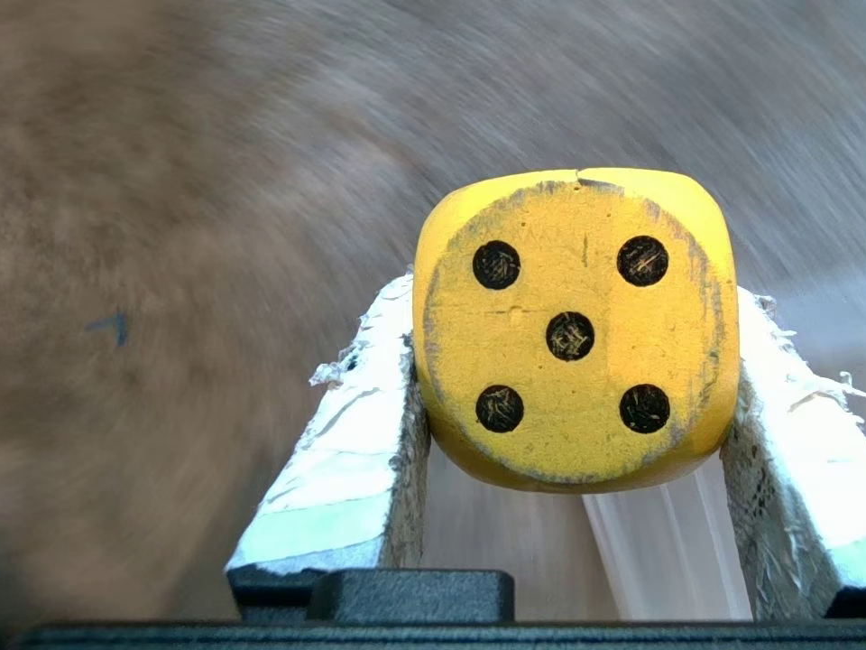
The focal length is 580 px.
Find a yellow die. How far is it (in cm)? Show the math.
Location: (575, 285)
Edges: (414, 338), (737, 323)
Size in pixels = √((737 - 414)² + (338 - 323)²) = 323 px
Actual size ≈ 4.8 cm
Depth = focal length · actual size / size in pixels = 580 · 4.8 / 323 = 8.6 cm
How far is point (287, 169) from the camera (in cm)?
22.1
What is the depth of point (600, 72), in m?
0.188
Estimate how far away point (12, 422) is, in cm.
30.0
